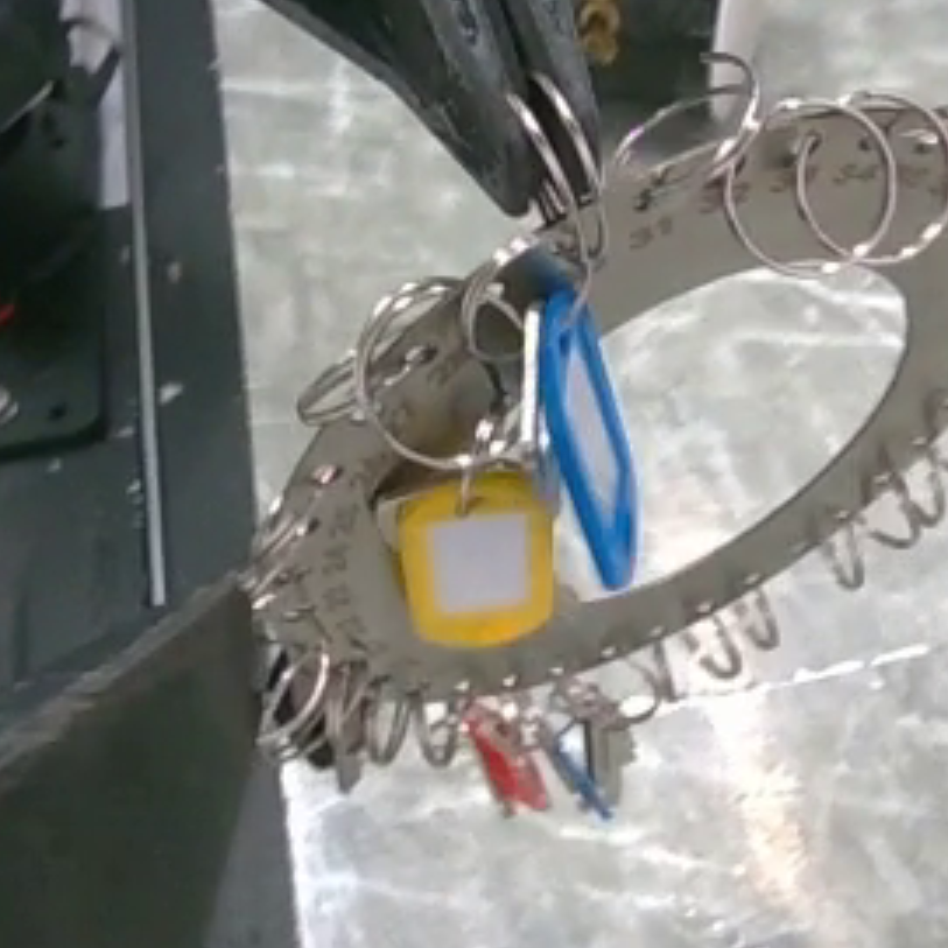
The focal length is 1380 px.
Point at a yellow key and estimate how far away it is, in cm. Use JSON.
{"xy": [470, 540], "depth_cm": 19.1}
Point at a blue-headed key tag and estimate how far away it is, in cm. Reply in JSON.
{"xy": [585, 435], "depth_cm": 17.4}
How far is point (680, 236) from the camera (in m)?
0.167
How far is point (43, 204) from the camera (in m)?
0.513
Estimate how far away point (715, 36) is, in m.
0.529
